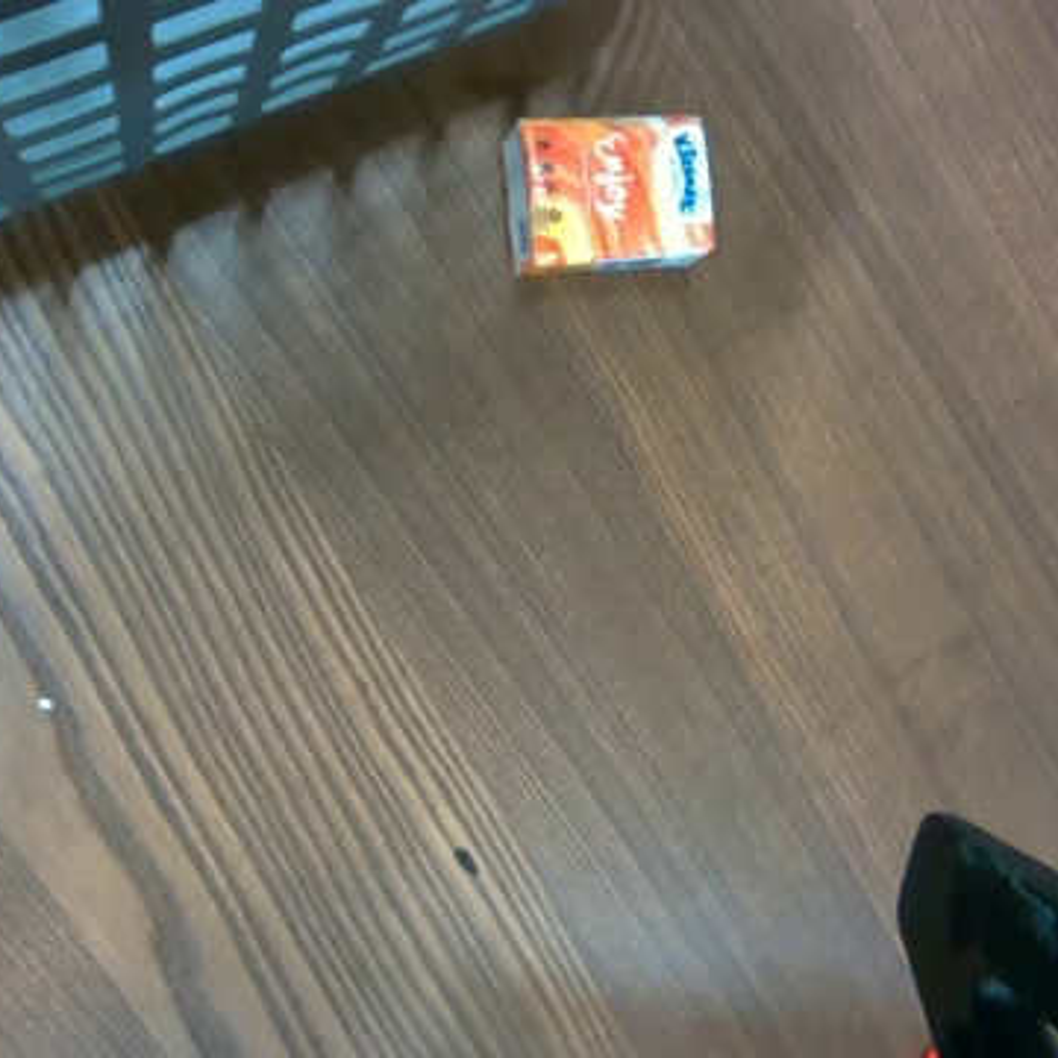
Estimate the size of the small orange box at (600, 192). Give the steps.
Physical span ≈ 7.6 cm
Opposite edges: (509, 198), (708, 187)
Span in the image = √((708 − 509)² + (198 − 187)²) = 199 px
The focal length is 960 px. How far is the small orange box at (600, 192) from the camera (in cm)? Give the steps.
Distance from the camera = focal length × physical span ÷ span in the image = 960 × 7.6 ÷ 199 = 36.7 cm
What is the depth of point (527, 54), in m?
0.367
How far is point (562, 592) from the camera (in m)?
0.374
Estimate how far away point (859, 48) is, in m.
0.400
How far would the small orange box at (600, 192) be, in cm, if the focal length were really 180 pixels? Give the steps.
Distance from the camera = focal length × physical span ÷ span in the image = 180 × 7.6 ÷ 199 = 6.9 cm
